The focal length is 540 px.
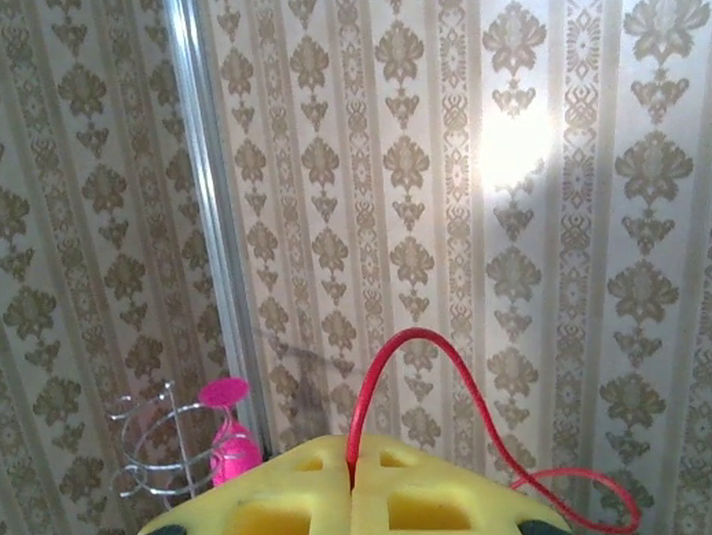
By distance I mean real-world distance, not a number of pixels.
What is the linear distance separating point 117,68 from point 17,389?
1.511ft

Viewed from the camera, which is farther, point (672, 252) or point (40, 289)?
point (40, 289)

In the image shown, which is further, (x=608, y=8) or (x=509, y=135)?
(x=509, y=135)

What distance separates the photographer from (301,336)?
3.025 ft

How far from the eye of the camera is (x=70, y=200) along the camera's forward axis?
28.24 inches

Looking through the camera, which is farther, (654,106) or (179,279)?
(179,279)

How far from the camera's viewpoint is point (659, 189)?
1.769ft

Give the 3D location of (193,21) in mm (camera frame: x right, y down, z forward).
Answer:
(-247, -373, 796)

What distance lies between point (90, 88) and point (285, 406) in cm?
63.0

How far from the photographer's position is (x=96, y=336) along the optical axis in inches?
30.56

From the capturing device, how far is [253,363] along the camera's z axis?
1004mm

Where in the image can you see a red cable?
(429, 337)

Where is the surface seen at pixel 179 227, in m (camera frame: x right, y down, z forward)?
(-0.289, -0.065, 0.868)

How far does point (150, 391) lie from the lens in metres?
0.866

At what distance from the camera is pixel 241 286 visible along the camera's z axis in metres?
0.952

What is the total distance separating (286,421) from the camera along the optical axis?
40.32 inches

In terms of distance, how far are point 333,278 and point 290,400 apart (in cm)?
29.3

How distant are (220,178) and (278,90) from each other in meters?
0.191
